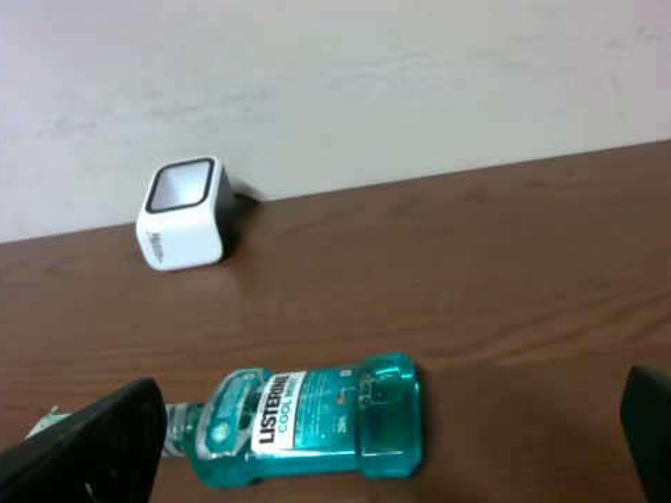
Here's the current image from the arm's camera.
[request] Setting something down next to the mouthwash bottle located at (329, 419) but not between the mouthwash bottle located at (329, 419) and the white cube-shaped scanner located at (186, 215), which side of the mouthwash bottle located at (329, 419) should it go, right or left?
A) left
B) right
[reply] B
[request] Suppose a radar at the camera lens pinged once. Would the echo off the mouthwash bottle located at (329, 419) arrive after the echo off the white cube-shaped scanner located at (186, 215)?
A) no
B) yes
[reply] A
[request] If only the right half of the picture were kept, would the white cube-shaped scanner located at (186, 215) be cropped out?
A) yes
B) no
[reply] A
